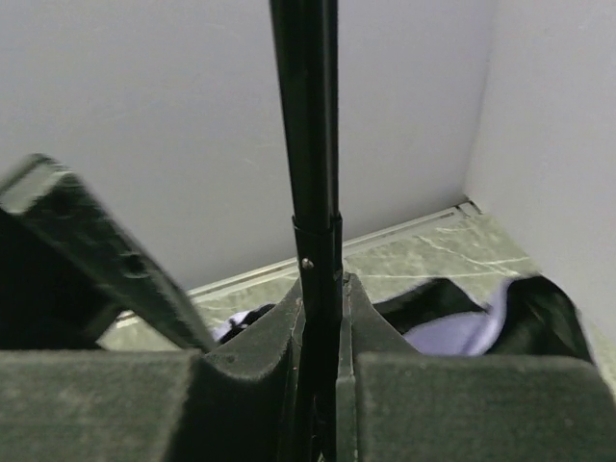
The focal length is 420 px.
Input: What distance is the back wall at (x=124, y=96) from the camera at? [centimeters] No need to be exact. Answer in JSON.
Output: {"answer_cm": 49}
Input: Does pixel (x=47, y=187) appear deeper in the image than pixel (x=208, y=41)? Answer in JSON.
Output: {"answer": false}
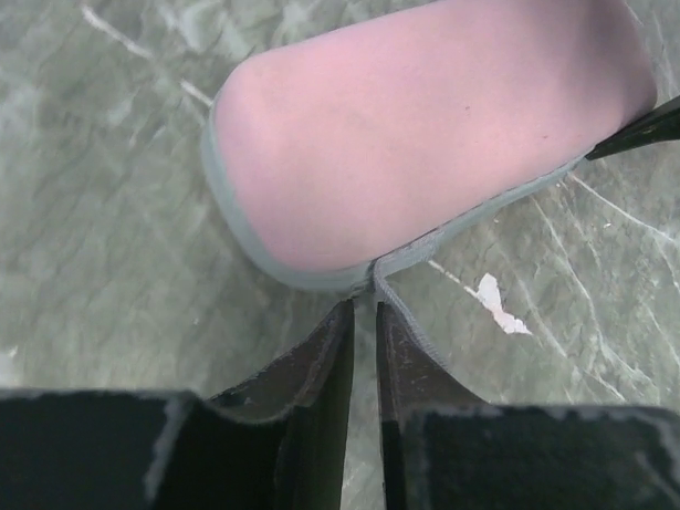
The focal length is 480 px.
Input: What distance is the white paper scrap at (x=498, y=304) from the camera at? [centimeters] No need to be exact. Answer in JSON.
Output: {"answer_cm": 20}
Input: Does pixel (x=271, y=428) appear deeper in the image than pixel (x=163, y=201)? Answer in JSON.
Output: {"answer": false}
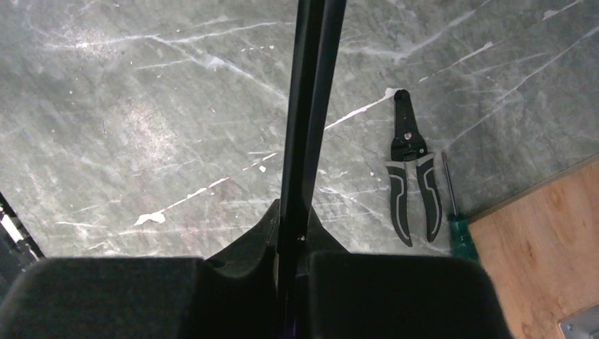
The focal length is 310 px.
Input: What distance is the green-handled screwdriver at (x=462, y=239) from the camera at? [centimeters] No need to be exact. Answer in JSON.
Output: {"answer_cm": 35}
